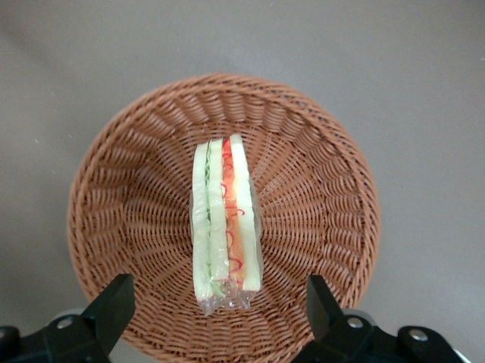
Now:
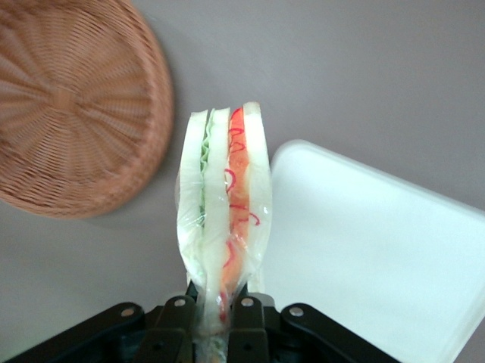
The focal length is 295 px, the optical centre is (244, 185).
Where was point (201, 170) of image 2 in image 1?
moved
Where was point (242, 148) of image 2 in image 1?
moved
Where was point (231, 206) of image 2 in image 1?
moved
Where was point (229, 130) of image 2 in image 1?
moved
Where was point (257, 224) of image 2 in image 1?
moved
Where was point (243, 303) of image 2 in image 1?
on the gripper
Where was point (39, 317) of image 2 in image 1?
out of view
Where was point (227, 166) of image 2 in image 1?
moved
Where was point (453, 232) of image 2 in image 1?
out of view
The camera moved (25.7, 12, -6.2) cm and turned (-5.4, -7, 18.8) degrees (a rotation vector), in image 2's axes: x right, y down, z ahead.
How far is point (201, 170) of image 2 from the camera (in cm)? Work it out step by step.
Match in image 1: it moved, so can't triangulate
Depth by eye ≈ 15.6 cm
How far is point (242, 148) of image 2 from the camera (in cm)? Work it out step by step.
Match in image 1: it moved, so can't triangulate
Depth by eye ≈ 16.1 cm
